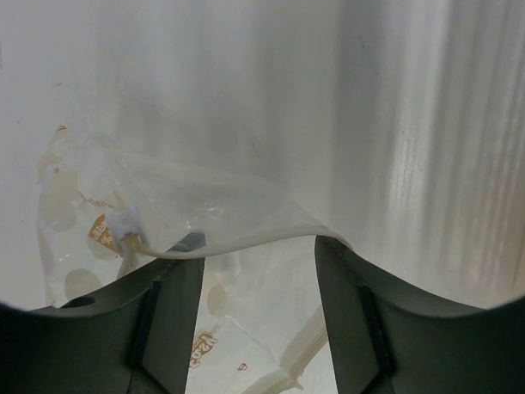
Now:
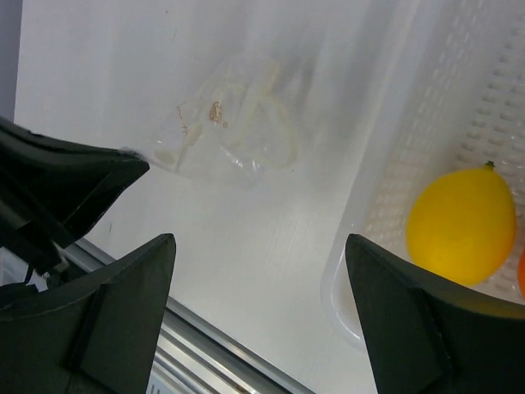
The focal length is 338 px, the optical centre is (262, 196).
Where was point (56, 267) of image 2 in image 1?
moved
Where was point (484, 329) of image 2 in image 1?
on the gripper
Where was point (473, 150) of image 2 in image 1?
out of view
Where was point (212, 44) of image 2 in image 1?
[77, 54]
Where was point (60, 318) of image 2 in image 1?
on the gripper
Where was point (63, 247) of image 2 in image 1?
moved
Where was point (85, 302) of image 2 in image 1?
on the gripper
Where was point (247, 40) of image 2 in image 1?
[140, 31]
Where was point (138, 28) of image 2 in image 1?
out of view
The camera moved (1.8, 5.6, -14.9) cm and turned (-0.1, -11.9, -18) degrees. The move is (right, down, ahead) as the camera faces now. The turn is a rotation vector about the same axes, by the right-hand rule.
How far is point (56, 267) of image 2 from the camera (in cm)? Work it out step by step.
Match in image 1: it moved, so can't triangulate
Depth by eye ≈ 21.9 cm
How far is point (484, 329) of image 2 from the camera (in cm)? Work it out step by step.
Match in image 1: it moves with the camera, so can't triangulate
Depth by eye ≈ 5.7 cm
